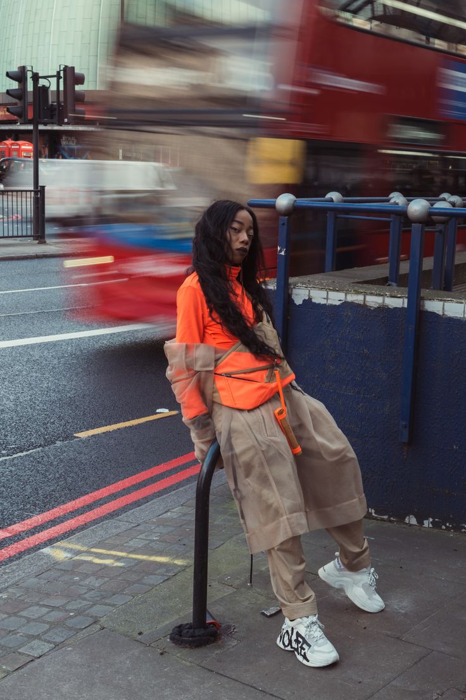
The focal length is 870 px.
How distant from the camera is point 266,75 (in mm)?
8023

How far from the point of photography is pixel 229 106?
837 centimetres

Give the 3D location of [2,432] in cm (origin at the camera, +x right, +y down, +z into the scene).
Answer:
(-177, 63, 670)

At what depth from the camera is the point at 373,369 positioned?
15.0 ft

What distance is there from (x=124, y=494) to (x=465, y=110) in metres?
6.42

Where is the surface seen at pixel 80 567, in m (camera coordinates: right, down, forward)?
(-0.74, 1.06, 4.26)

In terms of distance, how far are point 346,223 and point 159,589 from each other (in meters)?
5.67

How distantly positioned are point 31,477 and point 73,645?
98.3 inches

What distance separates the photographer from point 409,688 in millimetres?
3016

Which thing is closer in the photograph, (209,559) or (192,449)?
(209,559)

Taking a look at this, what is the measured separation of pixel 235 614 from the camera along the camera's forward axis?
11.9ft

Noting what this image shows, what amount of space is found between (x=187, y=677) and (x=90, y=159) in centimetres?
856

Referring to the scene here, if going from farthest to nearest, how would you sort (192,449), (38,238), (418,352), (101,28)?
(101,28)
(38,238)
(192,449)
(418,352)

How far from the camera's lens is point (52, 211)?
2227cm

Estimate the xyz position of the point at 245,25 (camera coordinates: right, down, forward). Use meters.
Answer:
(0.12, -3.01, 8.09)

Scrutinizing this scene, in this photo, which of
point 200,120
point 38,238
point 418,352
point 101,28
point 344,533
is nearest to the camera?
point 344,533

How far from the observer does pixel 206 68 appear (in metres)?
8.45

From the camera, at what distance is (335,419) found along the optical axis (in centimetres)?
473

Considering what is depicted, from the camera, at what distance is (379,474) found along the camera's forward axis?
463cm

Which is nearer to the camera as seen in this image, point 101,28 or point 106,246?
point 106,246

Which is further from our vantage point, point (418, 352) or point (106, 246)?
point (106, 246)

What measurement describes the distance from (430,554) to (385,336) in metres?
1.11

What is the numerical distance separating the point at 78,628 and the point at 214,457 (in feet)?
3.17
